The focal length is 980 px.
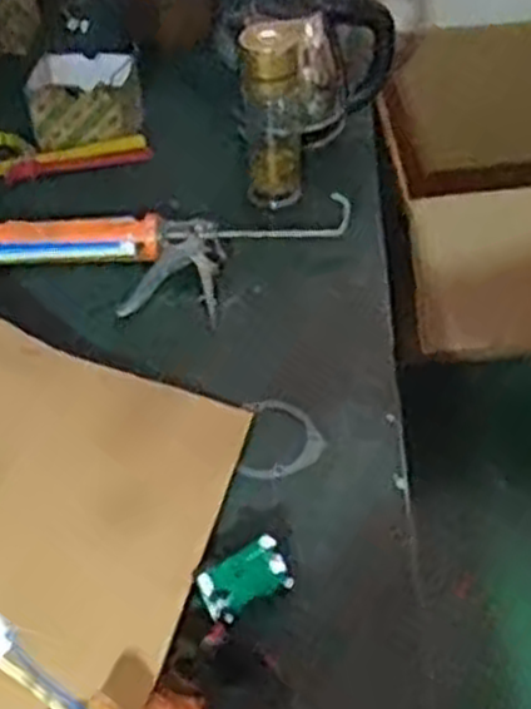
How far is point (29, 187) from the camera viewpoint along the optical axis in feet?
4.53

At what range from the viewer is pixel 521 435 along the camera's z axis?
6.274ft

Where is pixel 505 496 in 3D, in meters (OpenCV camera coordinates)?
(0.451, 0.268, 1.902)

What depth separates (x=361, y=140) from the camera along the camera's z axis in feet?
4.57

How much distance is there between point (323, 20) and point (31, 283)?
511 mm

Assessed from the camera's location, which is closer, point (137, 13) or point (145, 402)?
point (145, 402)

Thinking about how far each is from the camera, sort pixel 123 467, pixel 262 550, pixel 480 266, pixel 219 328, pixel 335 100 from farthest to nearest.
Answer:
pixel 480 266 > pixel 335 100 > pixel 219 328 > pixel 123 467 > pixel 262 550

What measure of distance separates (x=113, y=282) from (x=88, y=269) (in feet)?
0.12

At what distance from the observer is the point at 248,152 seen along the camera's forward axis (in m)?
1.30

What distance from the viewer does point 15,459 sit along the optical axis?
92.6cm

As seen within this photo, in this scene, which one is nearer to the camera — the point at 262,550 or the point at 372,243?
the point at 262,550

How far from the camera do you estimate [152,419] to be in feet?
3.30

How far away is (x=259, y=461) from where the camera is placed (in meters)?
1.00

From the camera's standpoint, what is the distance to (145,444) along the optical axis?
3.228 ft

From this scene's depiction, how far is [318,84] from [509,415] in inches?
33.01

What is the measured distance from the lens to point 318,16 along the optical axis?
127.6cm

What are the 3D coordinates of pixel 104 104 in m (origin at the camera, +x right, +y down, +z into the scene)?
(-0.224, -0.348, 1.350)

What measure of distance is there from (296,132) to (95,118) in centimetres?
28.9

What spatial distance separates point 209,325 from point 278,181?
250mm

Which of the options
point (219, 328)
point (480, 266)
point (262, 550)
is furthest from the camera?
point (480, 266)

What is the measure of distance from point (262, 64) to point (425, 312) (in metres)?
0.82

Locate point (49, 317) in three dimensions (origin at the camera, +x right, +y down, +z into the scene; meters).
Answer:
(-0.274, -0.047, 1.233)

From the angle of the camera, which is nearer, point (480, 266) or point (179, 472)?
point (179, 472)
